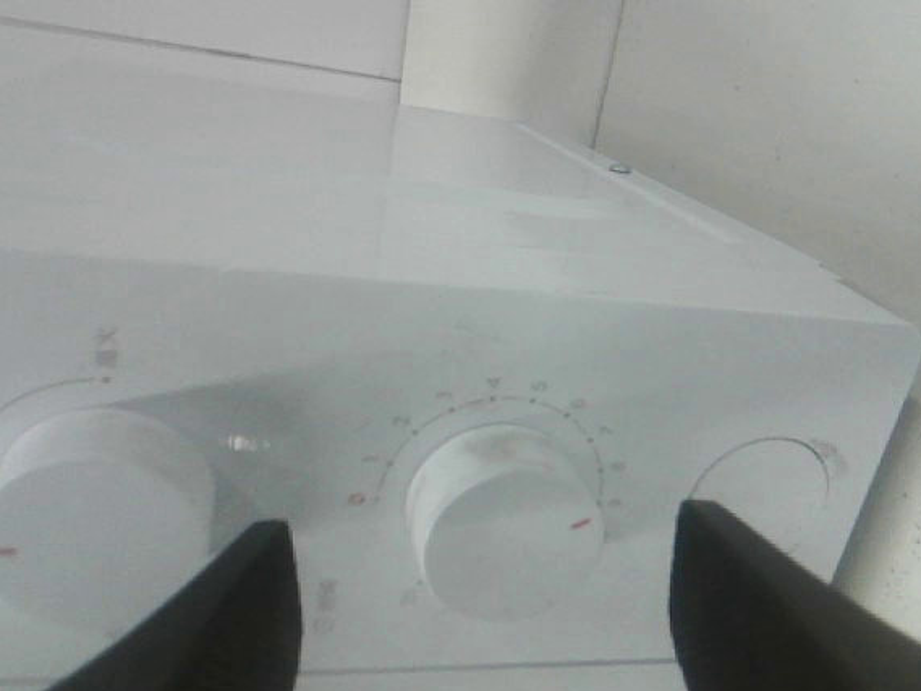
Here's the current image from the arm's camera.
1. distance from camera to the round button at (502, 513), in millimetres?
150 millimetres
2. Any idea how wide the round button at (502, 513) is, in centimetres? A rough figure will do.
3 centimetres
